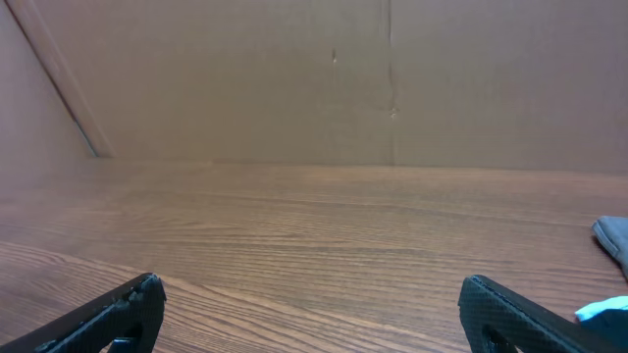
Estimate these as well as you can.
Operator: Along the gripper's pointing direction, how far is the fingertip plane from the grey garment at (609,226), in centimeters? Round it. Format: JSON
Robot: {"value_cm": 23}
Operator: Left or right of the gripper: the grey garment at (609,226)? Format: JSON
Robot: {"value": "right"}
